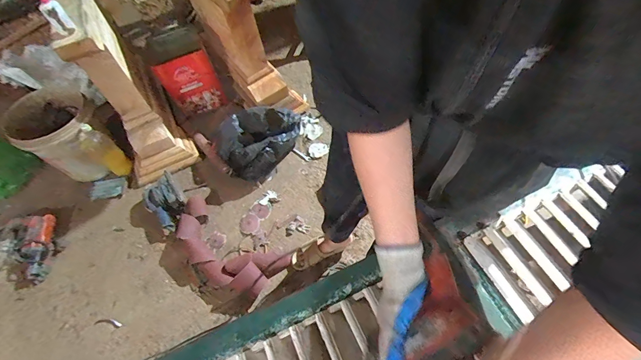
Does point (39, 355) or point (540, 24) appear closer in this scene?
point (540, 24)

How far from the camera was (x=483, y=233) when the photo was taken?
1.782 feet

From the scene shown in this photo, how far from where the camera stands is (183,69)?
4.840 feet

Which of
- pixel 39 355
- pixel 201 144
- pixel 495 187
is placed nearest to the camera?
pixel 495 187

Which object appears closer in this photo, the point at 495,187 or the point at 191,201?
the point at 495,187

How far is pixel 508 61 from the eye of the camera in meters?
0.18

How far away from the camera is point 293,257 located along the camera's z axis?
1.29 metres

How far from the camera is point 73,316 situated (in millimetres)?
1234

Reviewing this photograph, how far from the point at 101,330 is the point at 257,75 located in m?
1.25

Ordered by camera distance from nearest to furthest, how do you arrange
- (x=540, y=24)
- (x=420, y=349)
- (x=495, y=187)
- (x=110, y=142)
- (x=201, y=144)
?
1. (x=540, y=24)
2. (x=420, y=349)
3. (x=495, y=187)
4. (x=110, y=142)
5. (x=201, y=144)

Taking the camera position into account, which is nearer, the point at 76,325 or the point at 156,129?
the point at 76,325

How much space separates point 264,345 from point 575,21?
1.618ft

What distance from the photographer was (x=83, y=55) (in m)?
1.06

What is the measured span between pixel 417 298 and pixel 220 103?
5.255ft

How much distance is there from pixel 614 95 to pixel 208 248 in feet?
4.40

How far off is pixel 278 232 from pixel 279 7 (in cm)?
183.2

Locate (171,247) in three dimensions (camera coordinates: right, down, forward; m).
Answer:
(-0.624, 0.282, 1.328)

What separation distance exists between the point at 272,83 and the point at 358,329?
4.298 ft

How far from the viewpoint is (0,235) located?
1.48 meters

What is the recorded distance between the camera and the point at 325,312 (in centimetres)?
48.6

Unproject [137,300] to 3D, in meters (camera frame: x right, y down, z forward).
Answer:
(-0.719, 0.474, 1.247)

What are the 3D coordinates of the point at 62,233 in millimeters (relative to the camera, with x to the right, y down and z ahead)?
(-1167, 241, 1437)

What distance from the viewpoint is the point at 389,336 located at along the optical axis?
0.36 meters
